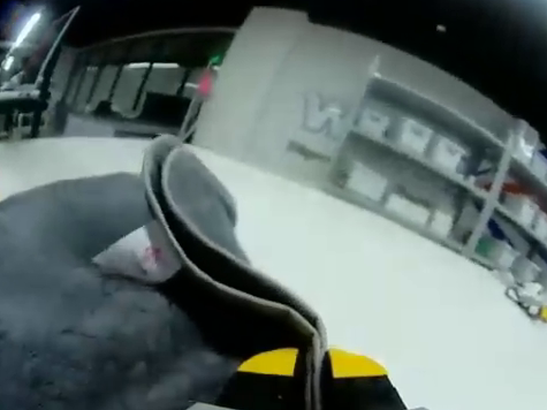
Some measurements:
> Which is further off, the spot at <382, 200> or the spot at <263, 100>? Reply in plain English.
Of the two, the spot at <382, 200> and the spot at <263, 100>, the farther is the spot at <263, 100>.
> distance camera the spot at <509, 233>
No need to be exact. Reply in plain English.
The depth at the spot at <509, 233> is 7 ft.
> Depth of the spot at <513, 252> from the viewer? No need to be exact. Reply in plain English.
The distance from the camera to the spot at <513, 252> is 5 ft.
